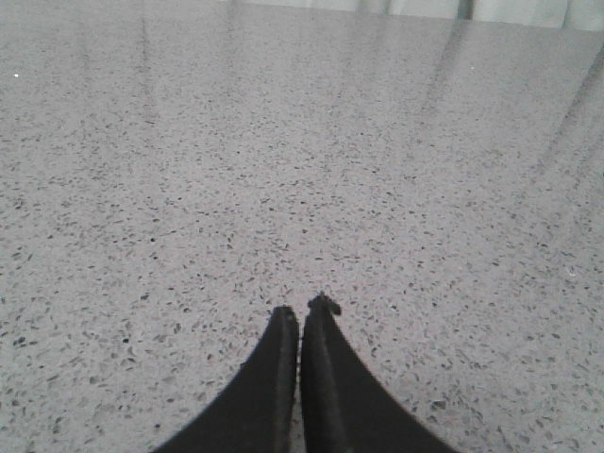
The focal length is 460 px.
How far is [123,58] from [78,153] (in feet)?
0.513

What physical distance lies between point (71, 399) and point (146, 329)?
0.102 feet

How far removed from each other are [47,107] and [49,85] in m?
0.036

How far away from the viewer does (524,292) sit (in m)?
0.199

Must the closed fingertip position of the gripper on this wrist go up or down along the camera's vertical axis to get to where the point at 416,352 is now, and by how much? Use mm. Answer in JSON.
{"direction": "down", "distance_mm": 19}

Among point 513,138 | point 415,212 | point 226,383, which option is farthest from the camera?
point 513,138

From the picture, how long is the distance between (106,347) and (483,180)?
0.709ft

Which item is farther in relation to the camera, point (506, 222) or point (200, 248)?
point (506, 222)

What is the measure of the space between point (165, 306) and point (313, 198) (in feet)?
0.317

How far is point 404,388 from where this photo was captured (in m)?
0.155

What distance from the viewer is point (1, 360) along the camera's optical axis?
149 millimetres

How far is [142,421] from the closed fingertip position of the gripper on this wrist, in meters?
0.059

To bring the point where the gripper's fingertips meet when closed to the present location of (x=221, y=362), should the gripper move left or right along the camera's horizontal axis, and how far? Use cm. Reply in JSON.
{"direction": "left", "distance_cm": 2.7}

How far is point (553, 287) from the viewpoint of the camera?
0.203m

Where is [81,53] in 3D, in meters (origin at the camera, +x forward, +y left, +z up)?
(0.377, 0.177, 0.124)

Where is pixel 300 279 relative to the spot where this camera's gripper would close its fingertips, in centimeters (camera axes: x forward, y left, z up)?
(7.5, 0.0, 0.3)

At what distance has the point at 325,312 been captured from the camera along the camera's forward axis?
0.108 meters

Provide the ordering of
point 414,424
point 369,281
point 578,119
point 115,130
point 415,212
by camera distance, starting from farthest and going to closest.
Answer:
point 578,119 → point 115,130 → point 415,212 → point 369,281 → point 414,424

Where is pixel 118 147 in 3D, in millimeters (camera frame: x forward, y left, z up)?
(262, 103, 34)

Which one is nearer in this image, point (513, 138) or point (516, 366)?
point (516, 366)

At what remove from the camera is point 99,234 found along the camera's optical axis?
20.2 centimetres

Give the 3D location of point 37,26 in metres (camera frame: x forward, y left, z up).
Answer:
(0.417, 0.236, 0.161)

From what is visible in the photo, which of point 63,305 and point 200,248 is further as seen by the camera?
point 200,248

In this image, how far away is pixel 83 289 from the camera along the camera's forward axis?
17.6cm

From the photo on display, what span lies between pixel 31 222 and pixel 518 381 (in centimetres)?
20.4

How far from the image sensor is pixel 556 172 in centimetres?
29.1

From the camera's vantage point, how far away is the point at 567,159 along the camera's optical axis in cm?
30.7
